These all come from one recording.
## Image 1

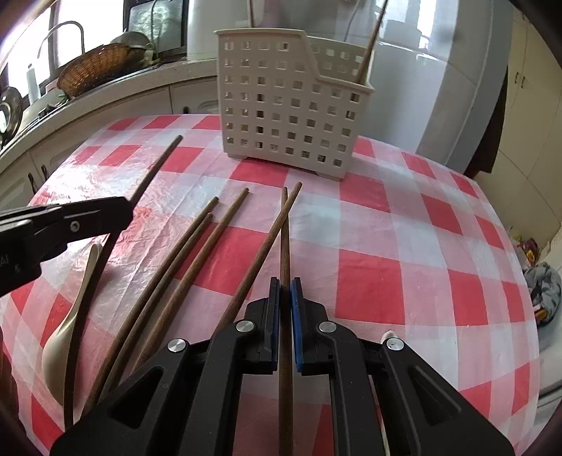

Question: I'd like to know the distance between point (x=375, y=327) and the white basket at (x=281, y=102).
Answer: 7.9 inches

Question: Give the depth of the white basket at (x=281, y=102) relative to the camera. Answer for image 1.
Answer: 6.8 inches

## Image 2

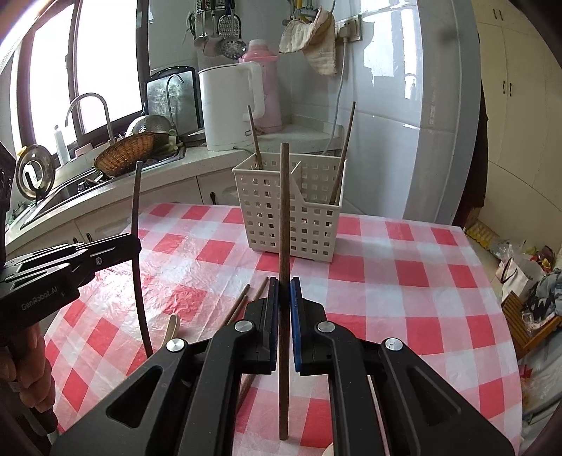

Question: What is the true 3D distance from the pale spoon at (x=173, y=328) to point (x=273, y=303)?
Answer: 8.4 inches

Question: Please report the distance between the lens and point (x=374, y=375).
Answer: 2.4 inches

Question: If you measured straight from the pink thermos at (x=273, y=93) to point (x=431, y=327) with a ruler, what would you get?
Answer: 30.6 inches

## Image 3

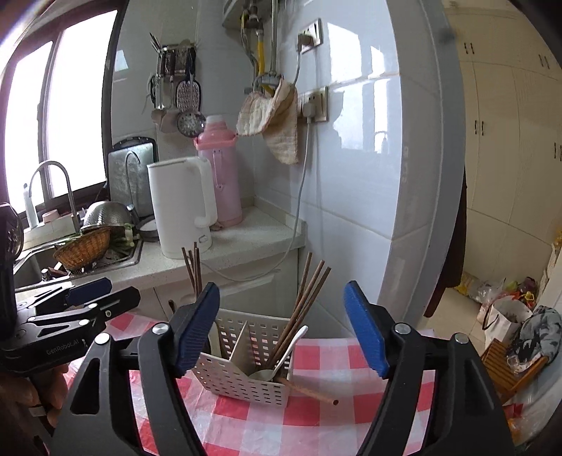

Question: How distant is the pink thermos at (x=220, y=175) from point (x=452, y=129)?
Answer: 25.4 inches

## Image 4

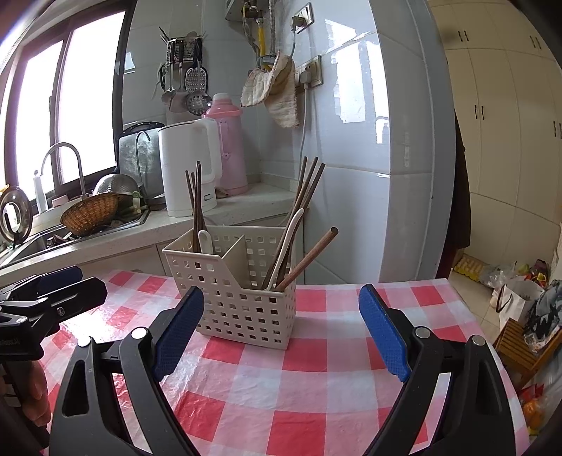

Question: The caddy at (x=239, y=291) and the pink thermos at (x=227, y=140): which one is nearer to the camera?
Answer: the caddy

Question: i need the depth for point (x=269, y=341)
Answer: 10.0 inches

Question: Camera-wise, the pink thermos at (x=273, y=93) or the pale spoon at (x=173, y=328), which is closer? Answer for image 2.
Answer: the pale spoon

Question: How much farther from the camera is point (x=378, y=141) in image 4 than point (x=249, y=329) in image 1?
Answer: 11.4 inches

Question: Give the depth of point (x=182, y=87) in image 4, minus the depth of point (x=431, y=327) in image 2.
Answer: 16.5 inches

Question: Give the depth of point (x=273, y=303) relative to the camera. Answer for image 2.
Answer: 3.8 inches

